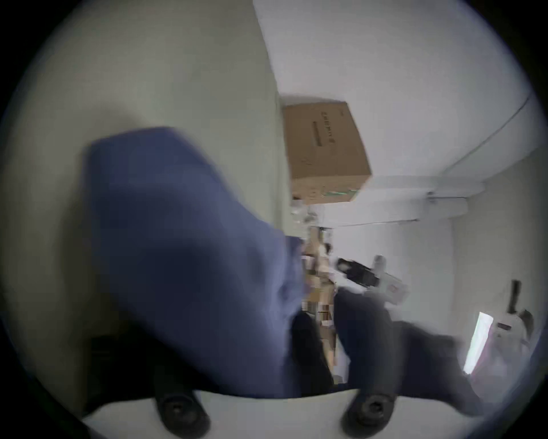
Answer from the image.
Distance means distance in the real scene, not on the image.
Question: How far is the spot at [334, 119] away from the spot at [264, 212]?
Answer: roughly 40.2 inches

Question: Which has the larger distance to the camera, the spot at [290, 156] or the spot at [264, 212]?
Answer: the spot at [290, 156]

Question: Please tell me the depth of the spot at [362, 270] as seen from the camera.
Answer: roughly 14.5 inches

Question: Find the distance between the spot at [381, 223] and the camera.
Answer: roughly 105.3 inches

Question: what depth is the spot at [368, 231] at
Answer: roughly 105.8 inches

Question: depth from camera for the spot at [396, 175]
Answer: roughly 75.9 inches

